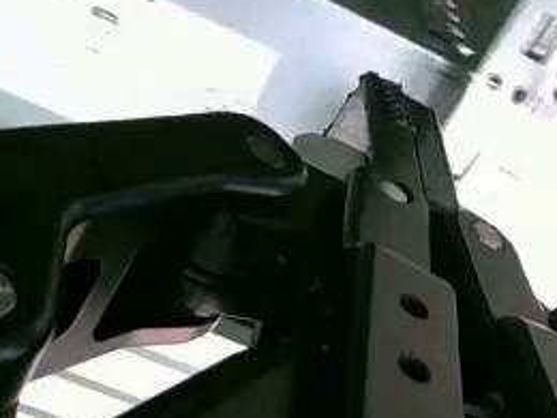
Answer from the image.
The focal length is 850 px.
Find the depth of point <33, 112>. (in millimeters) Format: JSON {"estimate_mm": 231}
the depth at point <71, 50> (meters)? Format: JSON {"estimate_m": 0.220}
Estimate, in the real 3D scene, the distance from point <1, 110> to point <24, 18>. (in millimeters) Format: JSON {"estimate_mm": 28}
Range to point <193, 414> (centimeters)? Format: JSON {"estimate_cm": 7.9}
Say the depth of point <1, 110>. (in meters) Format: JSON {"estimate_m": 0.232}
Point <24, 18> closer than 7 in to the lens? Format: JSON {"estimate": false}
